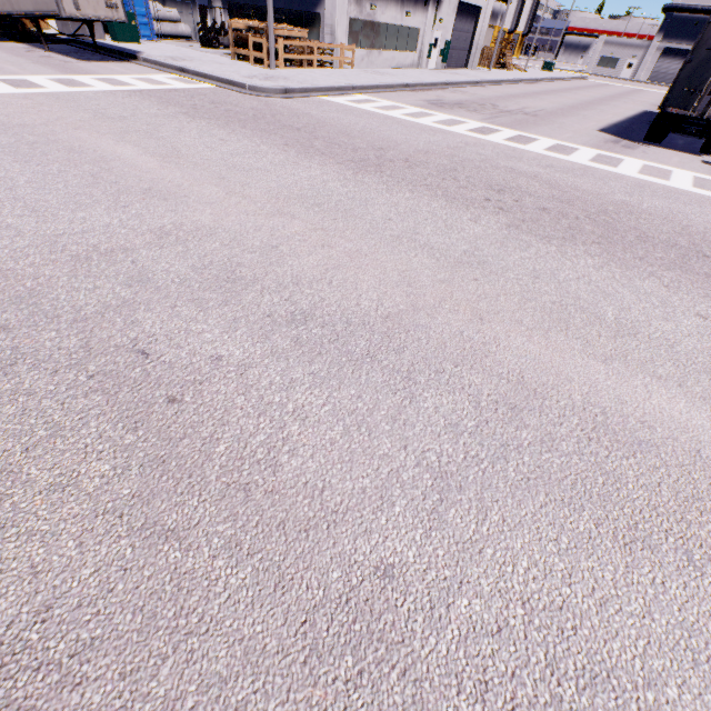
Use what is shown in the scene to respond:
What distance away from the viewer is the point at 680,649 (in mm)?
2002

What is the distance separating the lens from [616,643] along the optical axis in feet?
6.53

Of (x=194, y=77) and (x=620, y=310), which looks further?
(x=194, y=77)

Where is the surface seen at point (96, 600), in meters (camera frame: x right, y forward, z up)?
(-1.39, 1.90, -1.31)

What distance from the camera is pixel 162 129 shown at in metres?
8.86

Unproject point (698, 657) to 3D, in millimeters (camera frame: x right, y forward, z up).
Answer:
(1912, 1983, -1683)

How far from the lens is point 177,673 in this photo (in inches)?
67.9

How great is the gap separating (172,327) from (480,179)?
786 cm

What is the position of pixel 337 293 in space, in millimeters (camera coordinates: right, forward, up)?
(-220, 4273, 741)

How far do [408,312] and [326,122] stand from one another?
10.1 meters

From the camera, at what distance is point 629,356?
3.95 metres

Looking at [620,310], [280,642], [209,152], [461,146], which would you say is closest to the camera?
[280,642]

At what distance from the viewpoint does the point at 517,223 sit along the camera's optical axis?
21.5 ft

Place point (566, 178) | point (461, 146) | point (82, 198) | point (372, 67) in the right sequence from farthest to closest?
point (372, 67), point (461, 146), point (566, 178), point (82, 198)

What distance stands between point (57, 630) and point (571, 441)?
360 centimetres

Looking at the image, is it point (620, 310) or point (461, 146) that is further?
point (461, 146)

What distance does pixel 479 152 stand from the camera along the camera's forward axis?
1042 cm

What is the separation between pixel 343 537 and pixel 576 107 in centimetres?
2919

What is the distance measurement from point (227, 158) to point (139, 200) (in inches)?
110

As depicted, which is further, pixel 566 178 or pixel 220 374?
pixel 566 178

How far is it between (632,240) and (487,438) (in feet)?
19.8

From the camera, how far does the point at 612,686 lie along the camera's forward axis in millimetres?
1855

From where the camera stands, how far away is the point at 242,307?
12.8 feet
